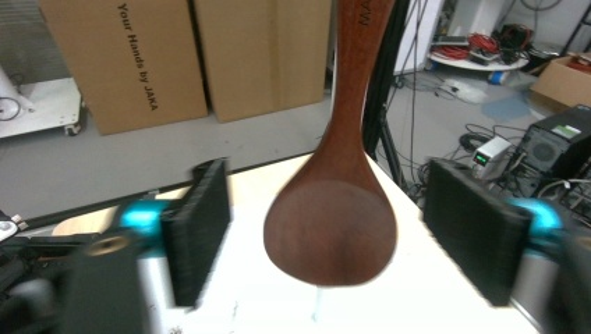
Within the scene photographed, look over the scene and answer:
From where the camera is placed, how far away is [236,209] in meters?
0.51

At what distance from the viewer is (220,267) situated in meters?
0.43

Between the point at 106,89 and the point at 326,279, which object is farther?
the point at 106,89

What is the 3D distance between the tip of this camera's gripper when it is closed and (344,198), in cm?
2.2

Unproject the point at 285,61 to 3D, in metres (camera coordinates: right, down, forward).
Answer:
(-0.056, -0.628, 1.792)

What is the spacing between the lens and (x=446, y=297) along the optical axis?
1.299 feet

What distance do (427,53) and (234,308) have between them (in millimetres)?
2516

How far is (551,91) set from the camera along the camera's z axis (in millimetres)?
1946

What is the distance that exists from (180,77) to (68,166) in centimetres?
73.7

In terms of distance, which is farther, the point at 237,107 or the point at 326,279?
the point at 237,107

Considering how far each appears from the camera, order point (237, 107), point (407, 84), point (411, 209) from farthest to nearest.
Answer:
point (407, 84) > point (237, 107) > point (411, 209)

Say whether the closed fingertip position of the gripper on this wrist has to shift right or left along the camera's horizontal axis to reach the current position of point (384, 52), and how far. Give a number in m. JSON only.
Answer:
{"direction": "right", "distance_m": 0.330}

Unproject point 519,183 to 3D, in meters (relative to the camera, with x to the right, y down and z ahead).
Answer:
(1.027, 0.070, 1.372)

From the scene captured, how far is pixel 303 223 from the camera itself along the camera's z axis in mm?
140

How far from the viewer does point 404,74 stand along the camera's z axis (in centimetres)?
225.8

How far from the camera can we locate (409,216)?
0.51 metres

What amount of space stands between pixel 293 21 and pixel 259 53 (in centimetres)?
25.2

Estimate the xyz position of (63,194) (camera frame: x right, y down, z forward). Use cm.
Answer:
(-107.4, 12.3, 139.4)

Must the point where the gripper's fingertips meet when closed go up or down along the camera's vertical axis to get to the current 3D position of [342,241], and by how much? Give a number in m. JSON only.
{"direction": "down", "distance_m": 0.026}

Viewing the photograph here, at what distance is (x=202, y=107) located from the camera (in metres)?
1.86

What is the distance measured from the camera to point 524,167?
4.369ft

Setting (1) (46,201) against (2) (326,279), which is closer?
(2) (326,279)

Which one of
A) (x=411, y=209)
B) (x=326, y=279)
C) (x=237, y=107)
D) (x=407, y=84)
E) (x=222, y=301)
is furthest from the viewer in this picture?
(x=407, y=84)

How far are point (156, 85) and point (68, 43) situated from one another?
0.41 meters

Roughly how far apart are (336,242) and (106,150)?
182.3 cm

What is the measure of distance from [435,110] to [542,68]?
105.7 cm

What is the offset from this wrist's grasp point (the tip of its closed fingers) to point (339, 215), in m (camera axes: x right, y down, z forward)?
(0.011, 0.013, 0.022)
